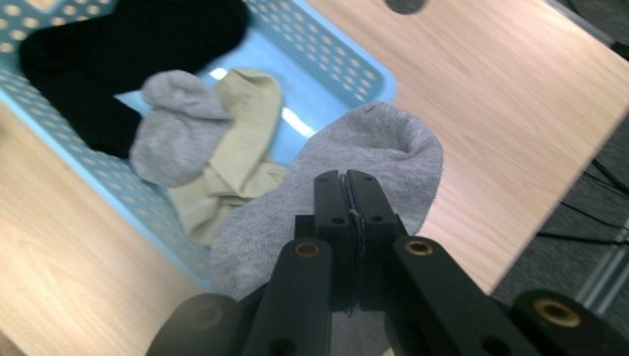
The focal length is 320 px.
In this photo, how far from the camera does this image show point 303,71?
328 millimetres

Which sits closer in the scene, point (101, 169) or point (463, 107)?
point (101, 169)

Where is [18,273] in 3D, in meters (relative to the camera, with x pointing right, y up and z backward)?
(-0.286, -0.093, -0.311)

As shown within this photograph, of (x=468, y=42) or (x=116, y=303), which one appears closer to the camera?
(x=116, y=303)

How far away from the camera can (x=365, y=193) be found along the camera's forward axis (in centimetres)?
9.2

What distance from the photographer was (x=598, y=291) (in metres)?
0.945

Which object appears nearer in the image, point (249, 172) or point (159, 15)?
point (249, 172)

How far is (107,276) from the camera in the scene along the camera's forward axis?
1.013 ft

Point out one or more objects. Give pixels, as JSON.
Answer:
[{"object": "sock", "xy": [371, 159]}]

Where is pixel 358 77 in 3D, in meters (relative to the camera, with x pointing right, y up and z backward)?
(0.038, 0.085, -0.274)

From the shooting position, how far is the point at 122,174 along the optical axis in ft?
0.916

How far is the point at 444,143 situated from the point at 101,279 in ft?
1.183

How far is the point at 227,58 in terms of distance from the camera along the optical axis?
0.331 metres

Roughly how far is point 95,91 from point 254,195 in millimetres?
189

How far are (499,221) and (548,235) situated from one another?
84.7 cm

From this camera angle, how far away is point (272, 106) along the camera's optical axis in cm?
31.3

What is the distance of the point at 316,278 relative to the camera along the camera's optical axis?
0.061 metres

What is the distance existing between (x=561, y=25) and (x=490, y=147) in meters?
0.151
